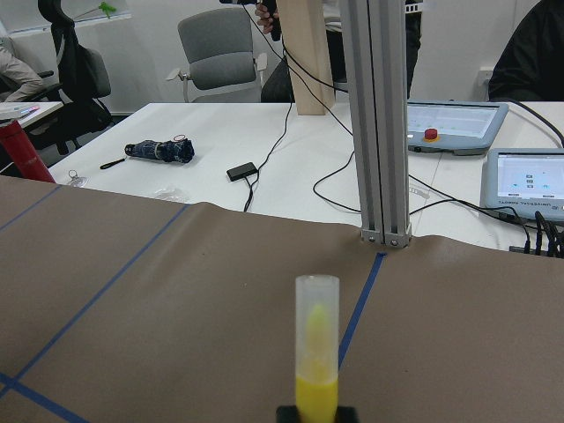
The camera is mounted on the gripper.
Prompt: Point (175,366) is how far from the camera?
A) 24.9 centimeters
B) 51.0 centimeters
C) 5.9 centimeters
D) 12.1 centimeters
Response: B

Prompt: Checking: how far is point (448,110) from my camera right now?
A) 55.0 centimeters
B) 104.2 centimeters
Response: B

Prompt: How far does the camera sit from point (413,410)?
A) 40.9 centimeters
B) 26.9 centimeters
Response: A

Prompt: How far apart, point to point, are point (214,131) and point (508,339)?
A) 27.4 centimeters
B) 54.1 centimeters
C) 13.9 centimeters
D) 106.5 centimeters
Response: D

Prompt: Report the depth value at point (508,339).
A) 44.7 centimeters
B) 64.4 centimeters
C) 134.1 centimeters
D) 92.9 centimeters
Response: A

